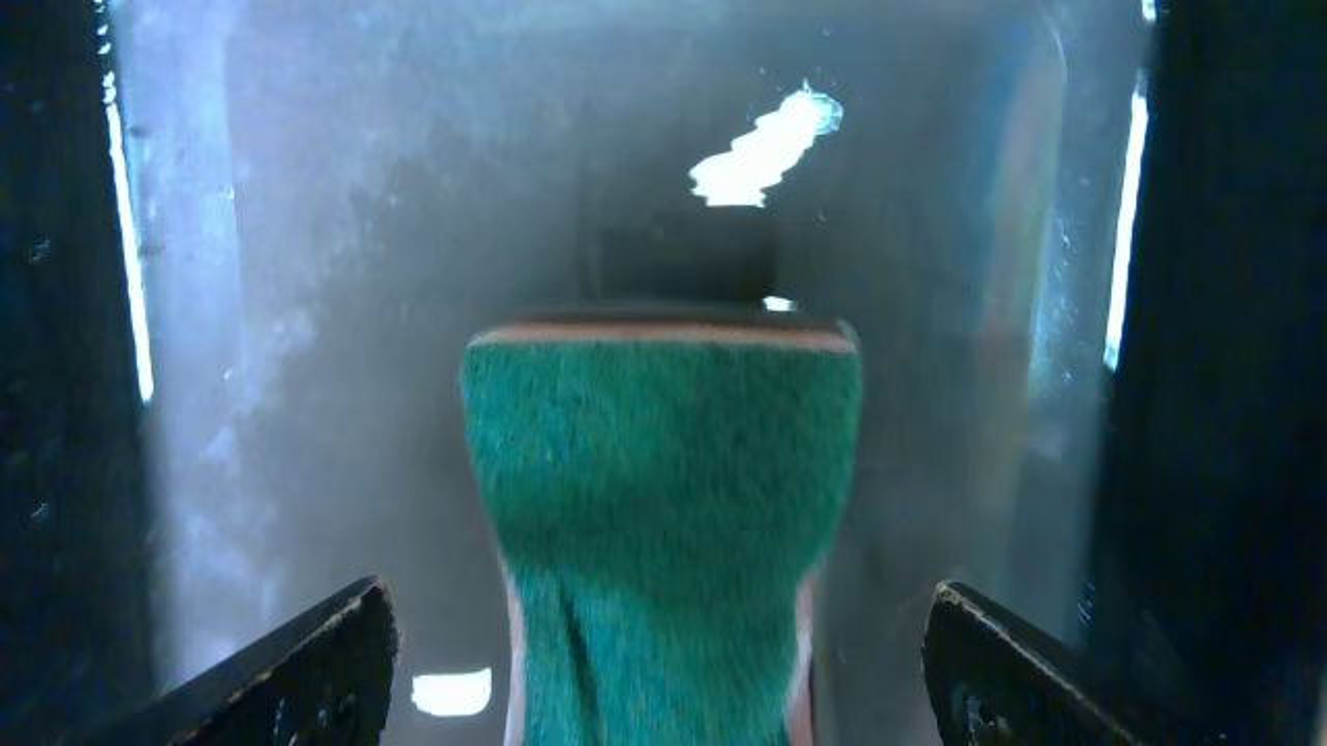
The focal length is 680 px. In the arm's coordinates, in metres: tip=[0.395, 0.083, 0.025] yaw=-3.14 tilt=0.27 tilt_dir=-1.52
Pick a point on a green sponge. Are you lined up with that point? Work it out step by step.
Green sponge: at (660, 434)
Spot straight below the gripper: (656, 617)
Error right in the picture ≈ 0.000 m
Error up in the picture ≈ 0.028 m
Picture right, in the arm's axes = (cos(yaw), sin(yaw)) = (cos(-3.14), sin(-3.14)) = (-1.000, -0.002)
Picture up, in the arm's axes = (-sin(yaw), cos(yaw)) = (0.002, -1.000)
Move = error right · picture right + error up · picture up = 0.000 · (-1.000, -0.002) + 0.028 · (0.002, -1.000) = (0.000, -0.028) m
Target = tip + move = (0.395, 0.083) + (0.000, -0.028) = (0.395, 0.055) m
Distance to move = √(0.000² + (-0.028)²) = 0.028 m
Lined up (within 0.02 m)? 0.028 ≥ 0.02, so no
